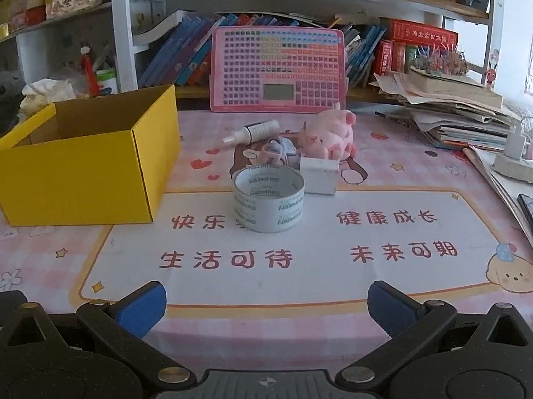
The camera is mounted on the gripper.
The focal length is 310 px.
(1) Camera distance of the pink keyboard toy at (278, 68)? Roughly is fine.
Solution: Roughly 0.69 m
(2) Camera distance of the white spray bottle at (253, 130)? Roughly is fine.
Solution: Roughly 0.54 m
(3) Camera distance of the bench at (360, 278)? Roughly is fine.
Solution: Roughly 0.30 m
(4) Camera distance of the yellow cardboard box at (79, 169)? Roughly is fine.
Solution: Roughly 0.31 m
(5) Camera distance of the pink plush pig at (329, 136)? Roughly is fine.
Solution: Roughly 0.46 m
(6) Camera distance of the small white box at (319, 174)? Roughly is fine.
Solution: Roughly 0.40 m
